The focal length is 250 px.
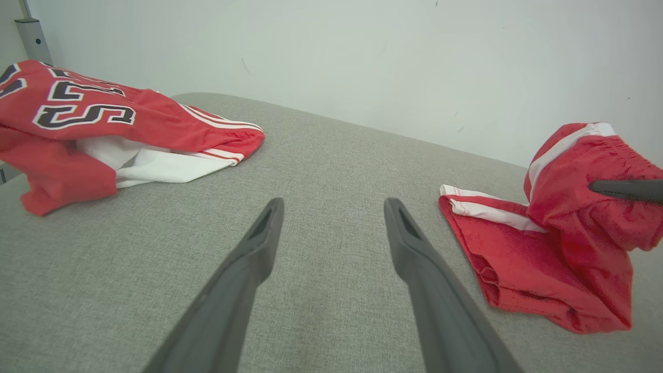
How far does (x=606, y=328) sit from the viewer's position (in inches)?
8.03

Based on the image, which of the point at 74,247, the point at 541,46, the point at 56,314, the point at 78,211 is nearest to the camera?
the point at 56,314

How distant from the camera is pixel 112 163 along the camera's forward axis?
212 millimetres

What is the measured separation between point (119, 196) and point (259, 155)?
13.5cm

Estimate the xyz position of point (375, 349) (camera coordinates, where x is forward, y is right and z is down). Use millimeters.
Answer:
(166, 30, 114)

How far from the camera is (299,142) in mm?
341

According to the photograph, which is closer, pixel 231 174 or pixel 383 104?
pixel 231 174

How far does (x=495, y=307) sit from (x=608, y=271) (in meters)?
0.102

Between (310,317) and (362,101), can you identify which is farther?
(362,101)

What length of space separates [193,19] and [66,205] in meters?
0.524

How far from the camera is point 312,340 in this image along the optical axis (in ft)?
0.536

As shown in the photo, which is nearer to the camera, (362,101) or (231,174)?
(231,174)

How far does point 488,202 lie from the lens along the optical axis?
271mm

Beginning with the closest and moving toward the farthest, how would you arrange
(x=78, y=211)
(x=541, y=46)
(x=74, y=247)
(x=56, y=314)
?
1. (x=56, y=314)
2. (x=74, y=247)
3. (x=78, y=211)
4. (x=541, y=46)

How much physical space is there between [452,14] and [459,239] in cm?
50.2

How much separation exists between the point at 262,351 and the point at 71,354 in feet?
0.357

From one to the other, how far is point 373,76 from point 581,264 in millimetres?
510

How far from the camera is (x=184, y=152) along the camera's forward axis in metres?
0.262

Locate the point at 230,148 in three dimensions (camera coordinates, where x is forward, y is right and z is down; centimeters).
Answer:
(28.0, -11.1, -3.4)

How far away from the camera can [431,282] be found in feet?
0.221

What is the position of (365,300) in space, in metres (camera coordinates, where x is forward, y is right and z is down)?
(0.188, 0.026, 0.091)

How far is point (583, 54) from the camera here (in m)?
0.535

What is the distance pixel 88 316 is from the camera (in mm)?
148
